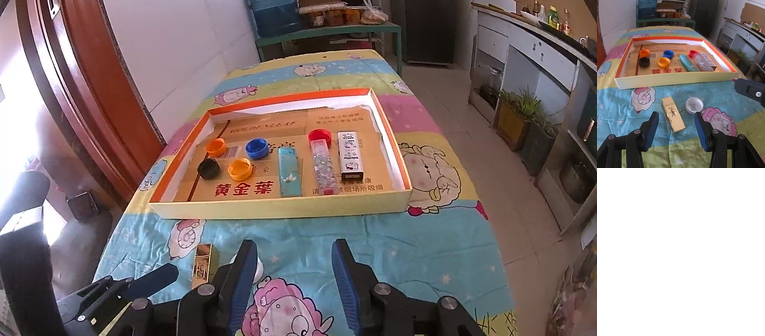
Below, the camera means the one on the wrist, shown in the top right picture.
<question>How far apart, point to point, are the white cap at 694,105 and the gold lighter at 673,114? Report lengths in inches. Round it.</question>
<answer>2 in</answer>
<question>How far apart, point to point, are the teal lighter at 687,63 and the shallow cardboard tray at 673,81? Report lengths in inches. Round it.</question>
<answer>3 in</answer>
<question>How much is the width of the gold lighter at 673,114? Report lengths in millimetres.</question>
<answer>19 mm</answer>
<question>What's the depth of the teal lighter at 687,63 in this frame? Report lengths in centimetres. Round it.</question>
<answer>23 cm</answer>
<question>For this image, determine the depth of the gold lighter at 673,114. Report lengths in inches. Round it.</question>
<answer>5 in</answer>
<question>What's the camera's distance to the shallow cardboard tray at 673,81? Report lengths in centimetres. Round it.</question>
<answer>18 cm</answer>
